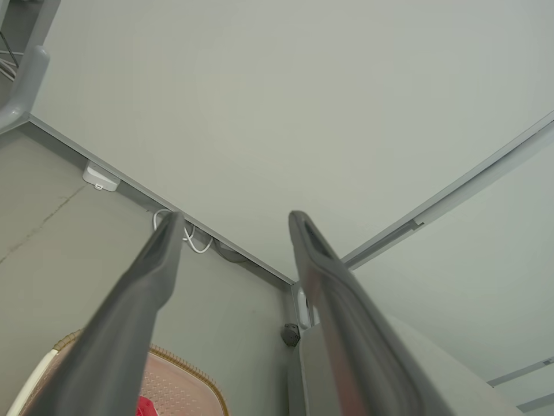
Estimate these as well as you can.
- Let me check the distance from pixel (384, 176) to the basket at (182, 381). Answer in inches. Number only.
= 25.6
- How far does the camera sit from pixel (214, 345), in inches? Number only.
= 27.2
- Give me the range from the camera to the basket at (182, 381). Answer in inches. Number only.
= 17.8
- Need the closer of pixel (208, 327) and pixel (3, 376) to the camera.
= pixel (3, 376)
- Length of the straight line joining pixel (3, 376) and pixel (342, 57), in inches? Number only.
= 32.5
